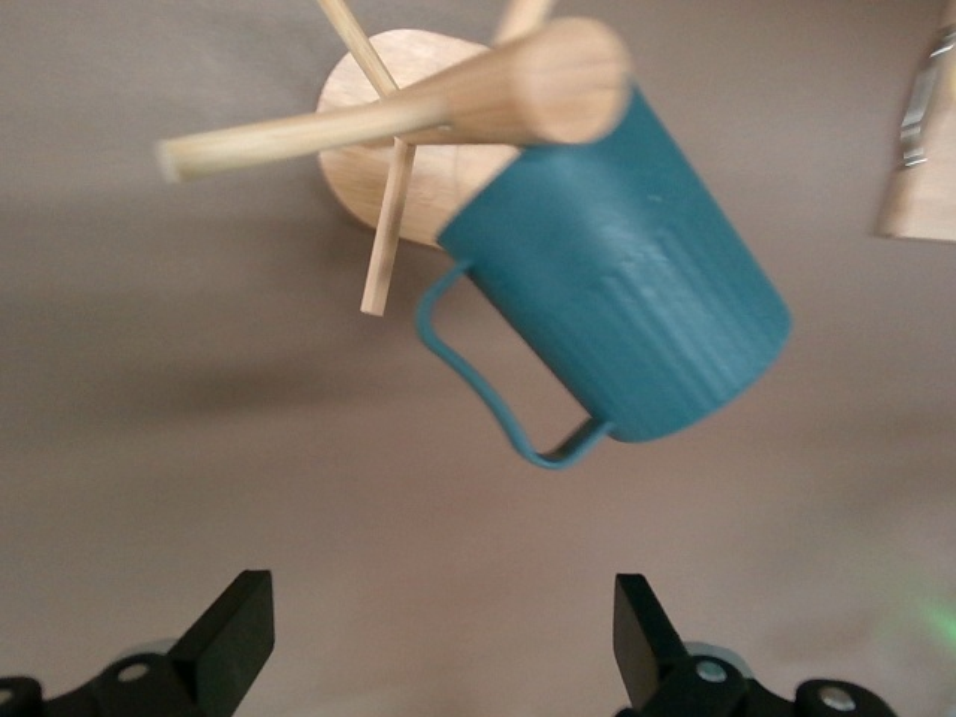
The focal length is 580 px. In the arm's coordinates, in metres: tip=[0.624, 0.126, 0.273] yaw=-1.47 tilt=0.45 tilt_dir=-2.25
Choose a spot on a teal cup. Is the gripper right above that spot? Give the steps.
Teal cup: at (599, 245)
Where the gripper would land: (338, 309)
Gap right in the picture ≈ 0.055 m
Gap up in the picture ≈ 0.088 m
Picture right, in the arm's axes = (cos(yaw), sin(yaw)) = (cos(-1.47), sin(-1.47)) = (0.101, -0.995)
Picture up, in the arm's axes = (-sin(yaw), cos(yaw)) = (0.995, 0.101)
Move = gap right × picture right + gap up × picture up = 0.055 × (0.101, -0.995) + 0.088 × (0.995, 0.101) = (0.093, -0.046) m
Target = tip + move = (0.624, 0.126) + (0.093, -0.046) = (0.717, 0.080) m
Length of the move = √(0.093² + (-0.046)²) = 0.104 m
Lined up (within 0.02 m)? 0.104 ≥ 0.02, so no
